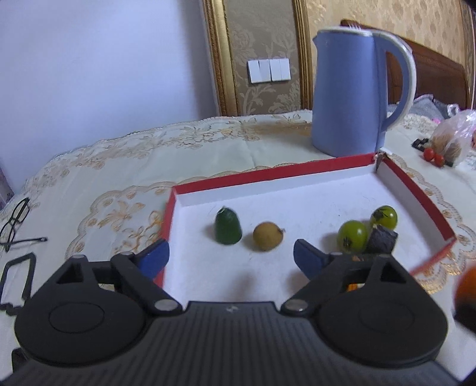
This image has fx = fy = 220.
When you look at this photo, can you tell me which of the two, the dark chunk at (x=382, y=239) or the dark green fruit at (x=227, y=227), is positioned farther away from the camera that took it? dark green fruit
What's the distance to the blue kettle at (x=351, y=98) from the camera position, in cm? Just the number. 29.7
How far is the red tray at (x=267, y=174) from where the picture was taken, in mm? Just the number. 290
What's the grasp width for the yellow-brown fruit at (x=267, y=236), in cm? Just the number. 3.0
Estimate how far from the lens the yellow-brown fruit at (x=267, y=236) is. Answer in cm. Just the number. 21.2
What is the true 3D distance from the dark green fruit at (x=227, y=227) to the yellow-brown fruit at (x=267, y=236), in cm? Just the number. 4.2
